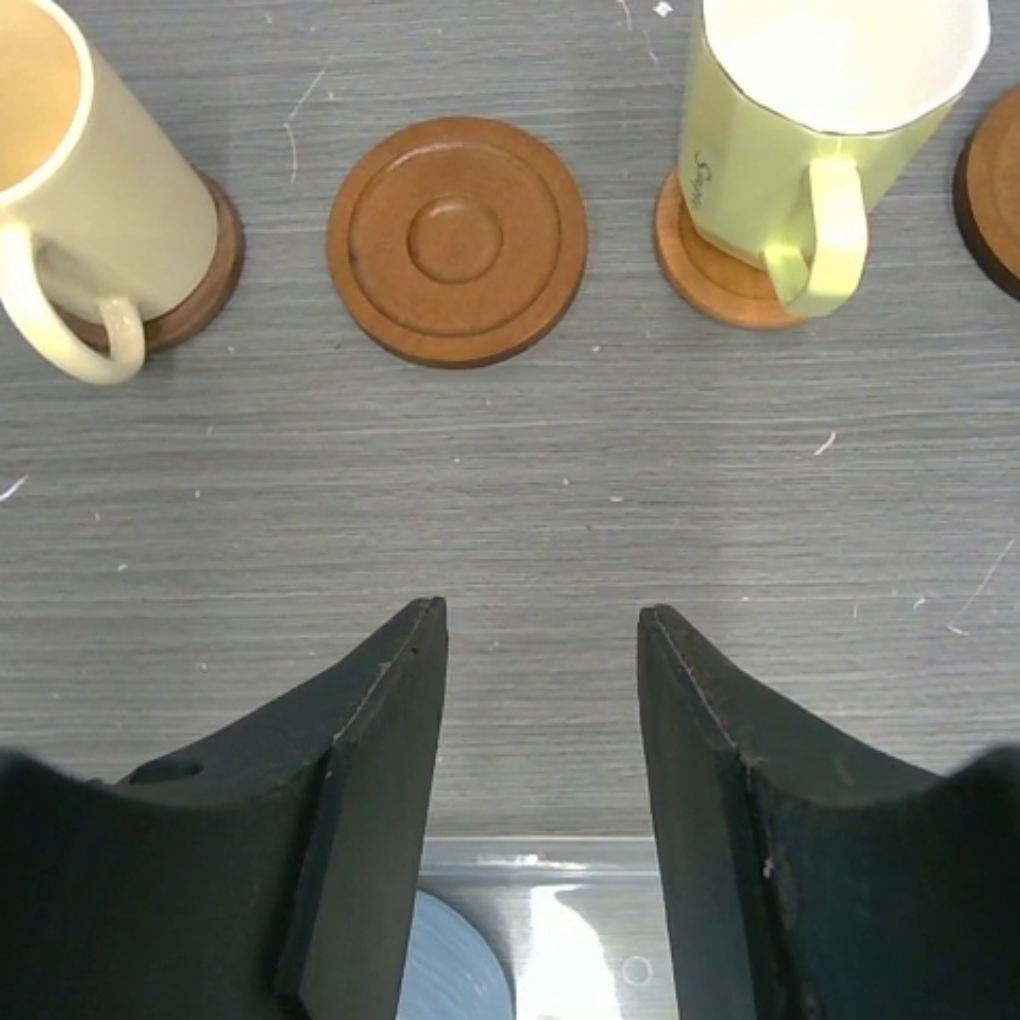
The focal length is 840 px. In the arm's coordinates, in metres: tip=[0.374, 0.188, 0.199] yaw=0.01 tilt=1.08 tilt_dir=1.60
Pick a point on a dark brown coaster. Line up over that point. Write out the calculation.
Dark brown coaster: at (717, 281)
Spot straight below the gripper: (565, 658)
Gap right in the picture ≈ 0.065 m
Gap up in the picture ≈ 0.152 m
Picture right, in the arm's axes = (cos(yaw), sin(yaw)) = (cos(0.01), sin(0.01)) = (1.000, 0.010)
Picture up, in the arm's axes = (-sin(yaw), cos(yaw)) = (-0.010, 1.000)
Move = gap right × picture right + gap up × picture up = 0.065 × (1.000, 0.010) + 0.152 × (-0.010, 1.000) = (0.063, 0.153) m
Target = tip + move = (0.374, 0.188) + (0.063, 0.153) = (0.437, 0.341) m
Length of the move = √(0.063² + 0.153²) = 0.165 m
Lined up before the move (within 0.02 m)? 0.165 ≥ 0.02, so no
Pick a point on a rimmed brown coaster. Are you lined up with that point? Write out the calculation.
Rimmed brown coaster: at (457, 228)
Spot straight below the gripper: (565, 658)
Gap right in the picture ≈ -0.043 m
Gap up in the picture ≈ 0.178 m
Picture right, in the arm's axes = (cos(yaw), sin(yaw)) = (cos(0.01), sin(0.01)) = (1.000, 0.010)
Picture up, in the arm's axes = (-sin(yaw), cos(yaw)) = (-0.010, 1.000)
Move = gap right × picture right + gap up × picture up = -0.043 × (1.000, 0.010) + 0.178 × (-0.010, 1.000) = (-0.045, 0.178) m
Target = tip + move = (0.374, 0.188) + (-0.045, 0.178) = (0.329, 0.366) m
Length of the move = √((-0.045)² + 0.178²) = 0.184 m
Lined up (within 0.02 m)? 0.184 ≥ 0.02, so no
